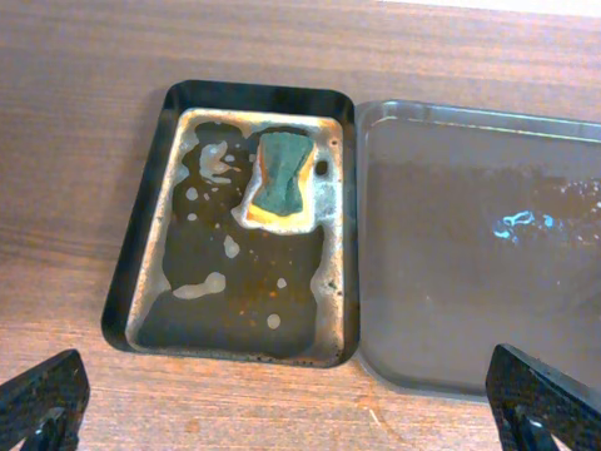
The real-world width of the wet tray at (234, 286) is close to 196 millimetres.
